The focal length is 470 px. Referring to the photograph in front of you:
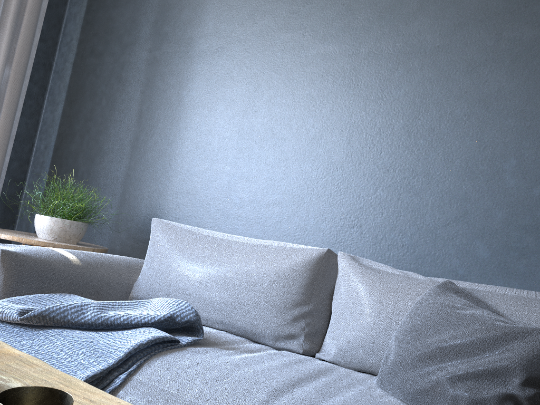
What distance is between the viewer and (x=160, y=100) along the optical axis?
2.59m

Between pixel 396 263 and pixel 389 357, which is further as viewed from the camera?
pixel 396 263

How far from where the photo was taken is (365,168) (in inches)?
77.3

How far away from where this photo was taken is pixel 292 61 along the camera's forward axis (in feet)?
7.30

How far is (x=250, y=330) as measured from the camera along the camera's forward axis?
1.66m

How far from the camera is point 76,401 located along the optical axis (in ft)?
1.65

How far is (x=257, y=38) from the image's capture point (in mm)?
2346

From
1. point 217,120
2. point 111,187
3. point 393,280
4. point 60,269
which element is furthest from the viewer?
point 111,187

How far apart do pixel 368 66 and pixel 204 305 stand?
4.03ft

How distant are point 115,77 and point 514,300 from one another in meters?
2.42

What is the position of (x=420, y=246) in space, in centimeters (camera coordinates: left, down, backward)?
(-58, 14, -181)

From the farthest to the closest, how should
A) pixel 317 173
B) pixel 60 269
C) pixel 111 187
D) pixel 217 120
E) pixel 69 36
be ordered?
pixel 69 36, pixel 111 187, pixel 217 120, pixel 317 173, pixel 60 269

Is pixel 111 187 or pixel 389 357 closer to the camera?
pixel 389 357

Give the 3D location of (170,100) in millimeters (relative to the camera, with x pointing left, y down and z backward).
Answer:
(546, -599, -2557)

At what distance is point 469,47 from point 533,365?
1.33 metres

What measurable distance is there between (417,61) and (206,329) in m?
1.36

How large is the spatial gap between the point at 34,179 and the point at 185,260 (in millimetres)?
1707

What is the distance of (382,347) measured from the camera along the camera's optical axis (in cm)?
141

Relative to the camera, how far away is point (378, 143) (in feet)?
6.42

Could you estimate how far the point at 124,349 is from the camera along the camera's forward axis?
49.4 inches

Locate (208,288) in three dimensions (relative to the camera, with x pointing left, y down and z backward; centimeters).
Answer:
(23, 29, -175)

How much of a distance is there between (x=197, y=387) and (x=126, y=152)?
1.80 meters

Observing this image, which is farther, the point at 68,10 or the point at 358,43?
the point at 68,10
